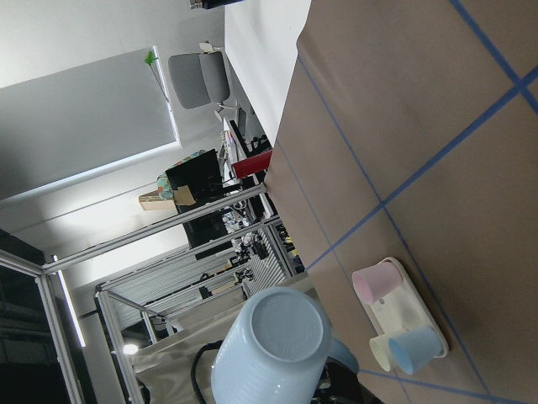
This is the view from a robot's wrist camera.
- viewer distance to the cup at pixel 374,281: 31 inches
- the cup at pixel 374,281 longest dimension: 4 inches
